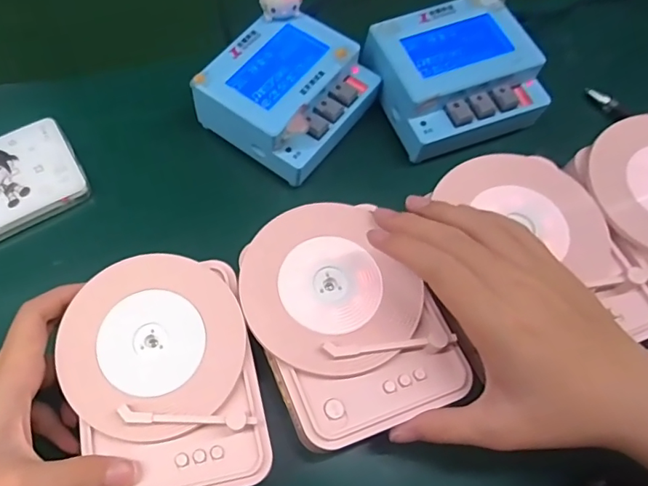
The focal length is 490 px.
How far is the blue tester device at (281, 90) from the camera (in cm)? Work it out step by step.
Opposite edges: (335, 29), (234, 146)
Physical size ≈ 11.4 cm
Size in the image = √((335 - 234)² + (146 - 29)²) = 155 px
Depth = focal length · physical size / size in the image = 490 · 11.4 / 155 = 36.0 cm
